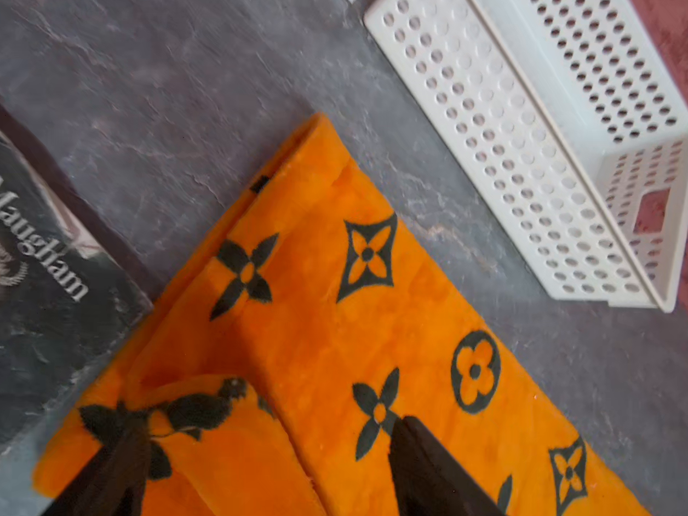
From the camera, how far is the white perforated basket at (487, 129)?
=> 12.5 in
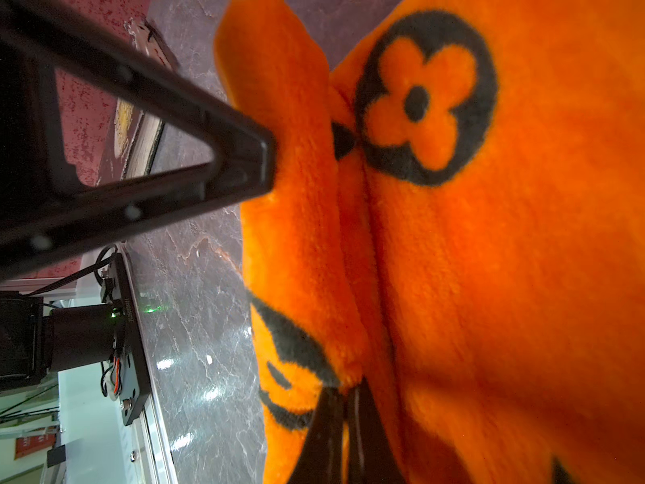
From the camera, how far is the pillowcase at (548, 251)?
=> 2.5 in
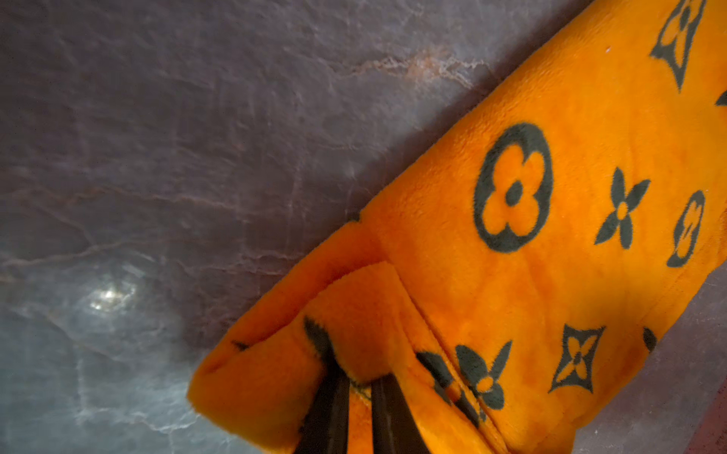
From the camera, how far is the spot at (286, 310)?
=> 3.5 in
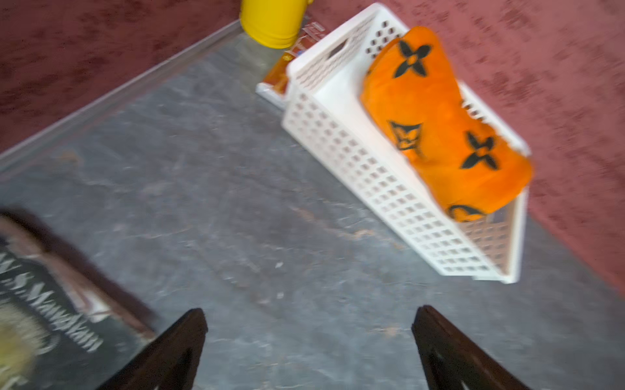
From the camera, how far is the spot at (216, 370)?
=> 7.6 in
